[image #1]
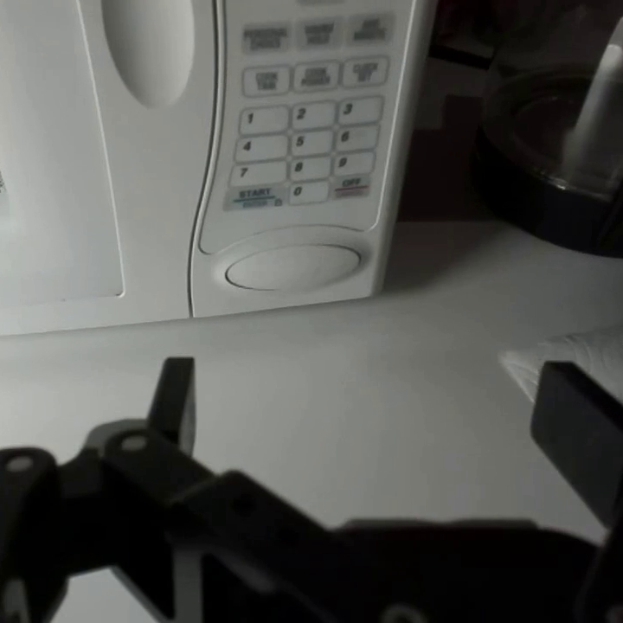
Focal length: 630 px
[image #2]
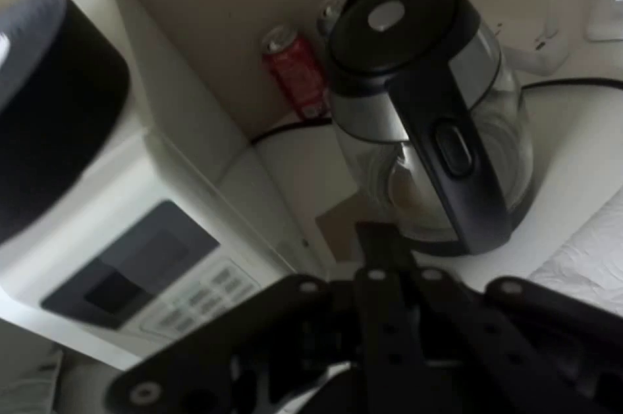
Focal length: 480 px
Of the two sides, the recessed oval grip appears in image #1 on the left.
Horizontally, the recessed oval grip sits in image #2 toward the right.
